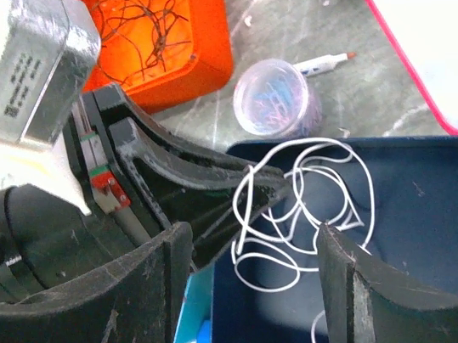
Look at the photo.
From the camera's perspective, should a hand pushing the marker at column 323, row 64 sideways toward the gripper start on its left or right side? Right.
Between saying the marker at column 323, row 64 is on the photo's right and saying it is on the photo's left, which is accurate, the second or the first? The first.
